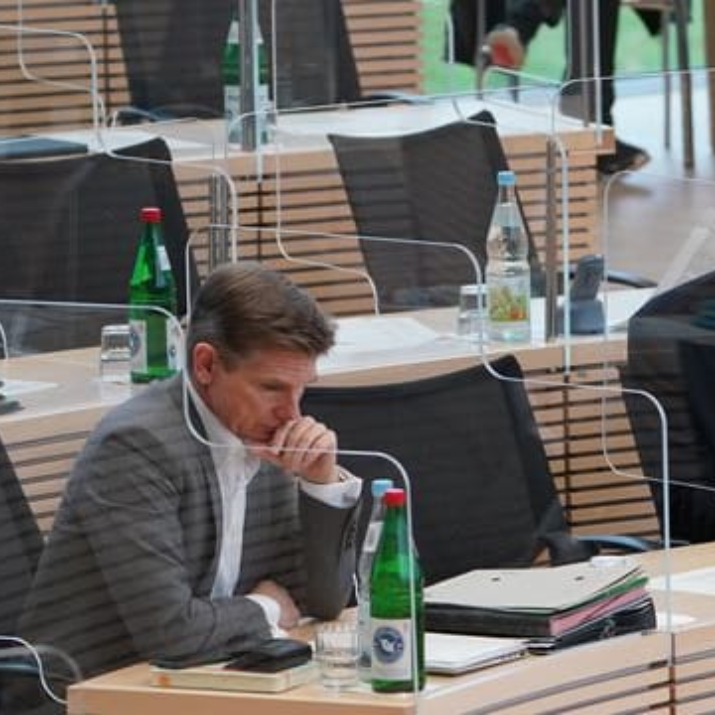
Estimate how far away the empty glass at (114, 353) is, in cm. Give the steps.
Opposite edges: (116, 324), (113, 382)
Actual size ≈ 10.1 cm
Apparent size = √((116 - 113)² + (382 - 324)²) = 58 px
Focal length ≈ 5280 px
Depth = focal length · actual size / apparent size = 5280 · 10.1 / 58 = 919.4 cm
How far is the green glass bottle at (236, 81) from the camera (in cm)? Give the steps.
Opposite edges: (232, 19), (238, 144)
Actual size ≈ 30.4 cm
Apparent size = √((238 - 232)² + (144 - 19)²) = 125 px
Depth = focal length · actual size / apparent size = 5280 · 30.4 / 125 = 1284.1 cm
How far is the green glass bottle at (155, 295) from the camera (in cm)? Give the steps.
Opposite edges: (151, 207), (151, 381)
Actual size ≈ 30.1 cm
Apparent size = 381 - 207 = 174 px
Depth = focal length · actual size / apparent size = 5280 · 30.1 / 174 = 913.4 cm
